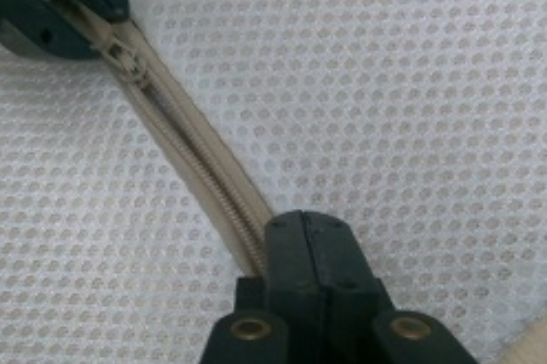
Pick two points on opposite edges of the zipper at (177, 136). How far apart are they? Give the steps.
Actual span: about 1.3 cm
Opposite edges: (161, 148), (203, 120)
Span in pixels = sqrt((203 - 161)^2 + (148 - 120)^2) = 50 px
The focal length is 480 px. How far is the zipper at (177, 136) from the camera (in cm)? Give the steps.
Depth = focal length * actual span / span in pixels = 480 * 1.3 / 50 = 12.5 cm
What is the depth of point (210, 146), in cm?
11.7
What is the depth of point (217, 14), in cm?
12.3
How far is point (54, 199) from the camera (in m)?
0.120
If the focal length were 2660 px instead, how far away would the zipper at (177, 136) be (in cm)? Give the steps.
Depth = focal length * actual span / span in pixels = 2660 * 1.3 / 50 = 69.2 cm
